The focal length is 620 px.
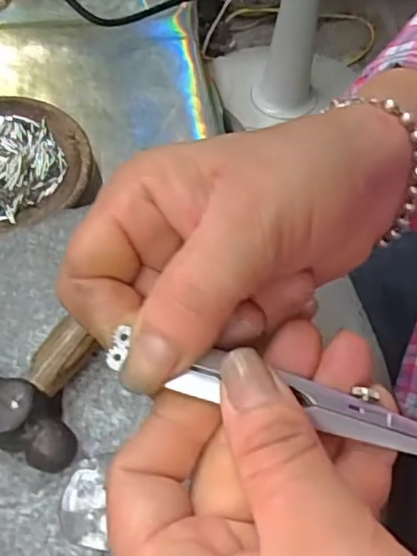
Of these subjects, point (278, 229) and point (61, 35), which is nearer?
point (278, 229)

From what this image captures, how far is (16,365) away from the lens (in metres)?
0.27

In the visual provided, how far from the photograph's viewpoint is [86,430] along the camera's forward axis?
256 millimetres

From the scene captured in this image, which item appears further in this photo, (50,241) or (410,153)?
(50,241)

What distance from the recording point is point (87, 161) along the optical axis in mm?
369

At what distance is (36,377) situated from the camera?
9.76 inches

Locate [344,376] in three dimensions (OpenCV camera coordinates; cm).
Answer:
(4.0, 2.8, 19.2)

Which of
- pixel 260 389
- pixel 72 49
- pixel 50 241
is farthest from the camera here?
pixel 72 49

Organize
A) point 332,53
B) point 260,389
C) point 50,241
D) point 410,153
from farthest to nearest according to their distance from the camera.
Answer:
point 332,53, point 50,241, point 410,153, point 260,389

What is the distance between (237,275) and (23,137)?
10.19 inches

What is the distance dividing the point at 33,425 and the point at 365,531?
0.442 feet

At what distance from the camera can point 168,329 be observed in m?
0.17

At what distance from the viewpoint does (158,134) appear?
0.40 meters

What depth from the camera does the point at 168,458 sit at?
179 mm

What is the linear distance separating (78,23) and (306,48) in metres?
0.86

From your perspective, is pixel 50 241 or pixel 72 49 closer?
pixel 50 241

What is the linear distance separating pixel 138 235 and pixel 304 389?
6.8cm

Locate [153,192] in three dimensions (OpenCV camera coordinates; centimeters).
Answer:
(-1.7, -2.7, 19.3)

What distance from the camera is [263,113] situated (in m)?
1.03

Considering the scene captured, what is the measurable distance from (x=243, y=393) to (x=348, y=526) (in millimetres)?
43

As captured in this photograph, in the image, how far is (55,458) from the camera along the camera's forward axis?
0.766 feet

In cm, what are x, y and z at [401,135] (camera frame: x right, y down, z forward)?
(6.7, -5.0, 21.5)

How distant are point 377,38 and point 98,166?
41.80 inches
